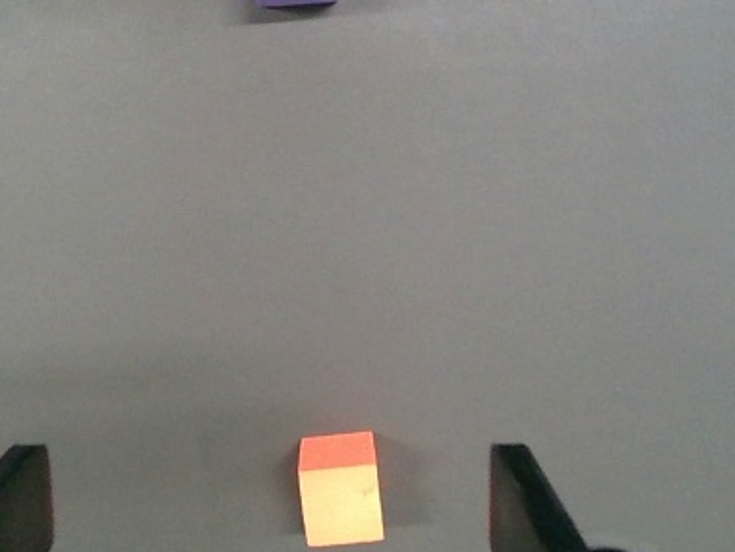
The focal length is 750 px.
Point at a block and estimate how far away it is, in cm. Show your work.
Position in the image: (341, 492)
Endpoints: (334, 434), (345, 544)
Size in pixels = sqrt((345 - 334)**2 + (544 - 434)**2) = 111 px
Actual size ~ 8.4 cm
Distance from the camera = focal length * actual size / size in pixels = 750 * 8.4 / 111 = 56.8 cm
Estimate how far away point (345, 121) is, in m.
0.596
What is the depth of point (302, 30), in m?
0.589
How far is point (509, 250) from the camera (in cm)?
60.4
